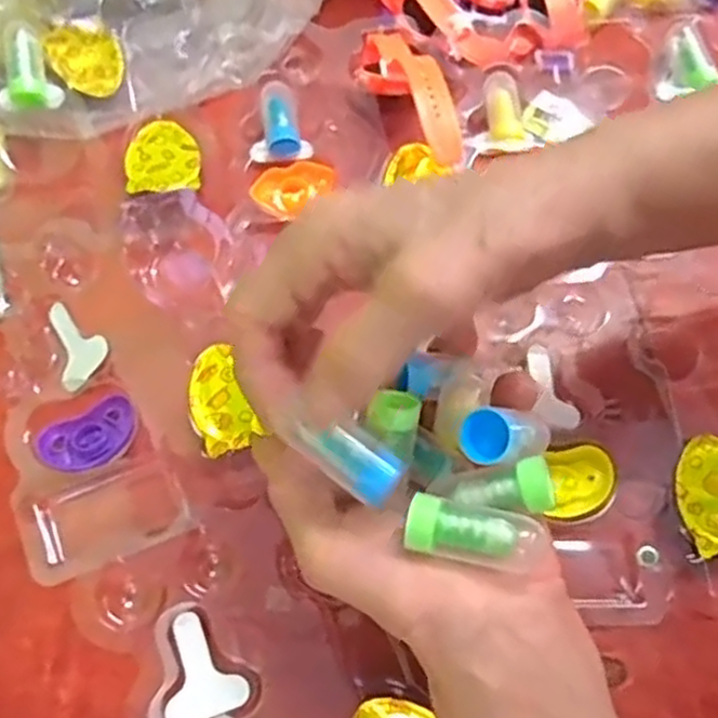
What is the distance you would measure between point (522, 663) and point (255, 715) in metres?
0.126

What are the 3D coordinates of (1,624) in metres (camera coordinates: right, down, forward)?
(-0.158, 0.118, 0.324)

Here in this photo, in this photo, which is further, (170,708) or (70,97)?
(70,97)

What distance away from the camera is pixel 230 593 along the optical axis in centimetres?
32.5

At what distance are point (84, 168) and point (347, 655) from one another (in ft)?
0.967

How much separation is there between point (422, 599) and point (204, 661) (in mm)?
128

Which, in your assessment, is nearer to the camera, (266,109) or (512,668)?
(512,668)

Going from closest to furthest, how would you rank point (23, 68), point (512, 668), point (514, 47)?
point (512, 668)
point (23, 68)
point (514, 47)

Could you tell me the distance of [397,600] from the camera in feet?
0.794

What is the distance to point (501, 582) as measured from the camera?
0.791ft

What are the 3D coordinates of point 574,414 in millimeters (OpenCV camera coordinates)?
(109, 28, 371)

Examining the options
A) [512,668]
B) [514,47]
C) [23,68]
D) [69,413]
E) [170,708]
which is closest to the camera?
[512,668]

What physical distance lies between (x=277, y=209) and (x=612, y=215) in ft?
0.706

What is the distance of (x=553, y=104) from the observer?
0.448 meters

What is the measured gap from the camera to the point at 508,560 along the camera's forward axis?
0.775 ft

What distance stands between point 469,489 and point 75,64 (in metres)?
0.350

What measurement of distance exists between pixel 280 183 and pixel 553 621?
27.1 centimetres

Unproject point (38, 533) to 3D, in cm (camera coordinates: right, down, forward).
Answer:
(-14.2, 7.8, 32.6)

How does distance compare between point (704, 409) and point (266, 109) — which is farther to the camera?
point (266, 109)

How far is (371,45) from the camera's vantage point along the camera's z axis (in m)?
0.444

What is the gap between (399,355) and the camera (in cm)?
21.9

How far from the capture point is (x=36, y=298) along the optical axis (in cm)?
36.9

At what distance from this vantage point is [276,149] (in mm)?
420
